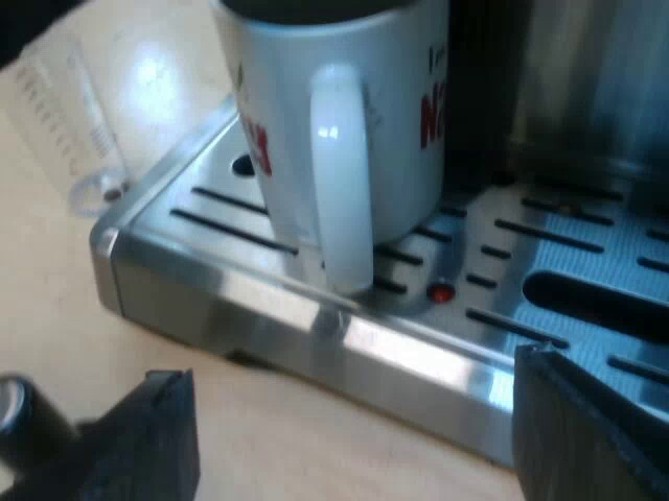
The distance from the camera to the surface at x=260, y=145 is 23.1 cm.
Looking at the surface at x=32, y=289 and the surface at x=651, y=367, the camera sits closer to the surface at x=651, y=367.
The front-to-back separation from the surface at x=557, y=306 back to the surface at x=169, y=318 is 4.8 cm.
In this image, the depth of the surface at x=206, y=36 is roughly 49.5 cm.
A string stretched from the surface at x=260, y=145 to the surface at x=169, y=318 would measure 10.0 cm.
